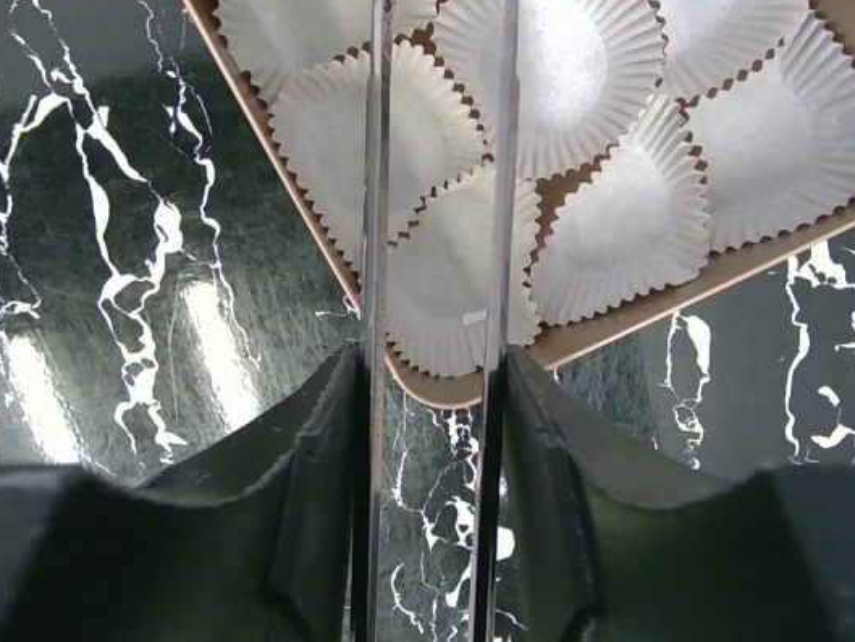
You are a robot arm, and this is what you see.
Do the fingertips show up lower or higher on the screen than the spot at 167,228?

Lower.

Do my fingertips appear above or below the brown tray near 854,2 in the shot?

Below.

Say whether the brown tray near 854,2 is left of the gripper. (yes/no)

No.

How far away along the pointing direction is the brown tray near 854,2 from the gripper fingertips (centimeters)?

11.0 centimeters.

